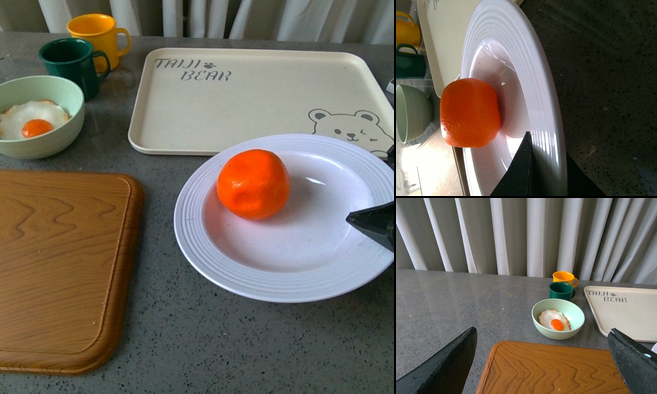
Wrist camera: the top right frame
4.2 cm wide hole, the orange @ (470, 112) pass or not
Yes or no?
no

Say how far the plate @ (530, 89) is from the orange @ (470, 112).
85 mm

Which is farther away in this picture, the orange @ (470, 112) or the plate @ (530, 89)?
the orange

